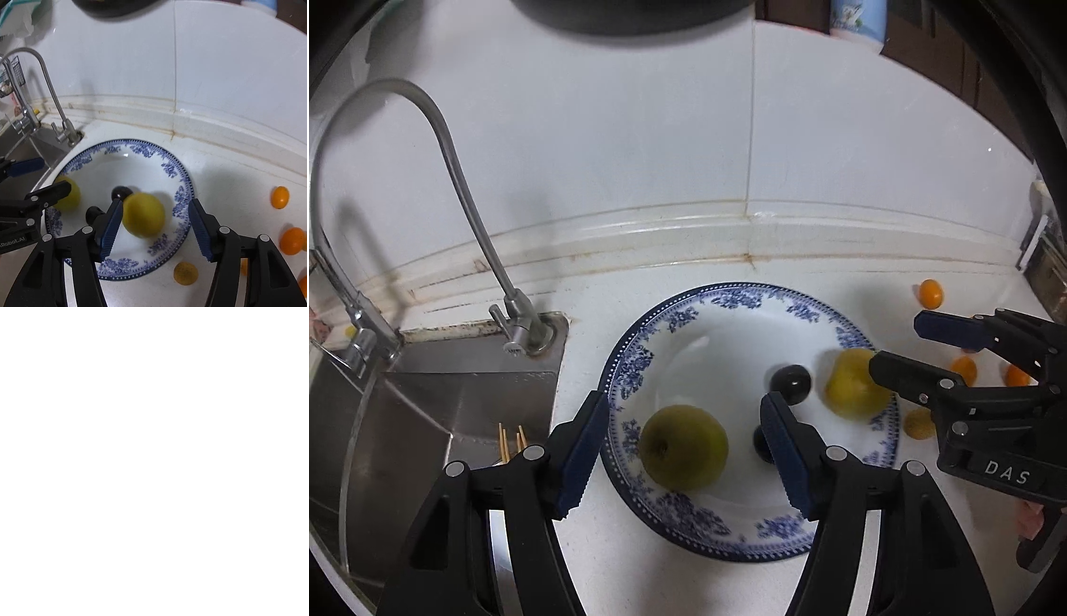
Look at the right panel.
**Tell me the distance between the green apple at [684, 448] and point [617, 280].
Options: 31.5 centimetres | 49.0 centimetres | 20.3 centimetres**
20.3 centimetres

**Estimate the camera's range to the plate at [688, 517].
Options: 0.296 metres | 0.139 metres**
0.139 metres

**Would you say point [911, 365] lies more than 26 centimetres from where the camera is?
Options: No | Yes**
No

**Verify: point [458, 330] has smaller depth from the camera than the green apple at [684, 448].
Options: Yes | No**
No

